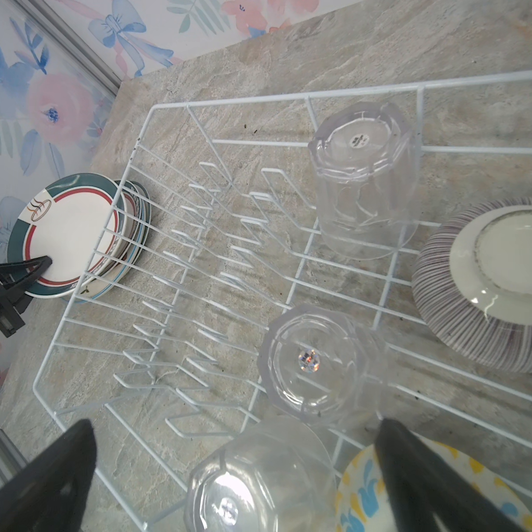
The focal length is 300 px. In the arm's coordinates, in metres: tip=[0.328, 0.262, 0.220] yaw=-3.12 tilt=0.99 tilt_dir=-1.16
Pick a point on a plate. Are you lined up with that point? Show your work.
Plate: at (526, 281)
Where the gripper would land, going straight down: (318, 422)
Offset right in the image ≈ 0.116 m
Offset up in the image ≈ 0.065 m
Image right, in the arm's axes = (cos(yaw), sin(yaw)) = (cos(-3.12), sin(-3.12)) = (-1.000, -0.022)
Image up, in the arm's axes = (-sin(yaw), cos(yaw)) = (0.022, -1.000)
Move = offset right × image right + offset up × image up = 0.116 × (-1.000, -0.022) + 0.065 × (0.022, -1.000) = (-0.115, -0.068) m
Target = tip + move = (0.328, 0.262) + (-0.115, -0.068) = (0.213, 0.194) m
Length of the move = √((-0.115)² + (-0.068)²) = 0.134 m
Lined up (within 0.02 m)? 0.134 ≥ 0.02, so no
